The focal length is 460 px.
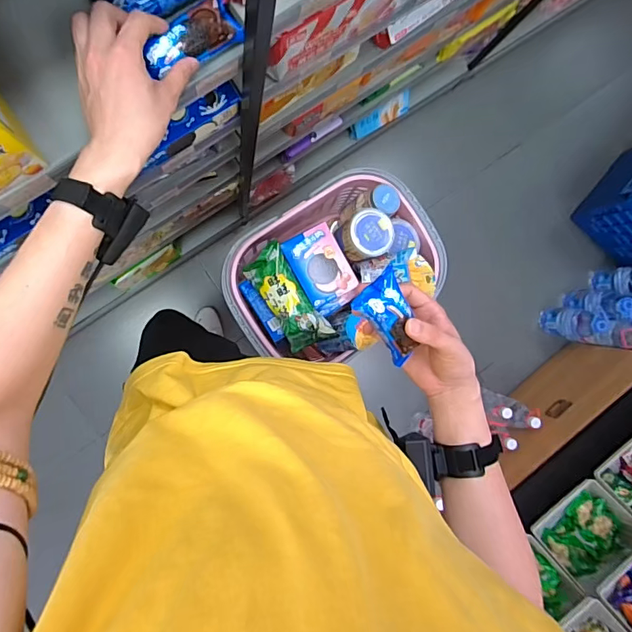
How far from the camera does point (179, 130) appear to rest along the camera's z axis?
2.009ft

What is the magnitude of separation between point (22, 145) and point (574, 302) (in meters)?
1.903

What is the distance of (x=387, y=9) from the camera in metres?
0.653

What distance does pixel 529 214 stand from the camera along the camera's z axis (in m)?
1.878

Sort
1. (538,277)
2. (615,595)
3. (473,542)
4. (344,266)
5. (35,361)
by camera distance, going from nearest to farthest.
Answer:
(35,361), (473,542), (344,266), (615,595), (538,277)

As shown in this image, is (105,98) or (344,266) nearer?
(105,98)

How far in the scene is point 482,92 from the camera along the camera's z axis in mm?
1653

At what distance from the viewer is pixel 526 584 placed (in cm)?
51.0

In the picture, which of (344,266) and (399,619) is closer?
(399,619)

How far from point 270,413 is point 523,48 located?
168.9 cm

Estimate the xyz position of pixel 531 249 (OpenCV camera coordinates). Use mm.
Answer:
(857, -270, 1896)

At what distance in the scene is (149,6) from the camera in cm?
45.6

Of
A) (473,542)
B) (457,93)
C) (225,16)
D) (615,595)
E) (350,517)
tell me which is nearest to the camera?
(350,517)

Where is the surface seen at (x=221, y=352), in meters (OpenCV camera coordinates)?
(-0.199, 0.074, 0.953)

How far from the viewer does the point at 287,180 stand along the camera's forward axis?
1.293 metres

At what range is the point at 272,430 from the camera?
1.346 ft

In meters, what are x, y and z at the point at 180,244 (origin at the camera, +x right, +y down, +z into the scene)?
(-0.421, -0.222, 1.387)

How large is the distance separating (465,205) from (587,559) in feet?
4.142

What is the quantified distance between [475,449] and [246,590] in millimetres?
350

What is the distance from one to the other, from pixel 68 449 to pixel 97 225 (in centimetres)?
140.6

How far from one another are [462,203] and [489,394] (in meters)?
0.786

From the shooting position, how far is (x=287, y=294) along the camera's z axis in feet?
2.763
